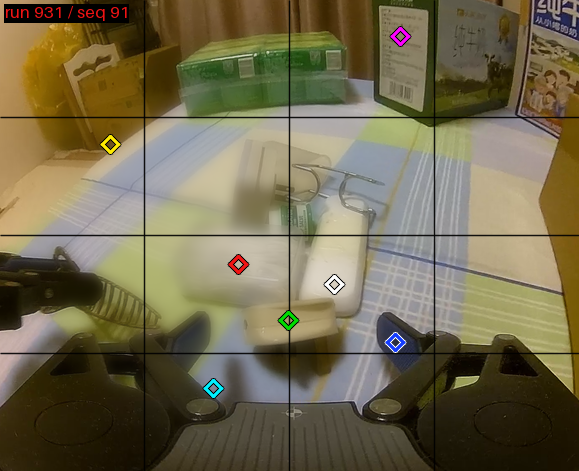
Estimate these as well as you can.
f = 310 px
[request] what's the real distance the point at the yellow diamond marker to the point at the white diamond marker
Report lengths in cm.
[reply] 129.7 centimeters
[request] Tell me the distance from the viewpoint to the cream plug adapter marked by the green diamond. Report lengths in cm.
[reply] 15.0 centimeters
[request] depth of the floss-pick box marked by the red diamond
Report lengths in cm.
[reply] 20.3 centimeters
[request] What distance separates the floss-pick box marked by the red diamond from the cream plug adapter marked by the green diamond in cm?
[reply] 6.7 centimeters
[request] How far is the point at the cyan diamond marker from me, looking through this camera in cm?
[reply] 16.3 centimeters
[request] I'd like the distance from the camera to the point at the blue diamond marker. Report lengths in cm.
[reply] 11.4 centimeters
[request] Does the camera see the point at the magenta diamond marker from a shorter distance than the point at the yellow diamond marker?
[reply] yep
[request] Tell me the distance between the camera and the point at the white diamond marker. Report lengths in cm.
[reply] 19.7 centimeters
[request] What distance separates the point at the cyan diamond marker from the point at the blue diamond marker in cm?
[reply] 10.9 centimeters
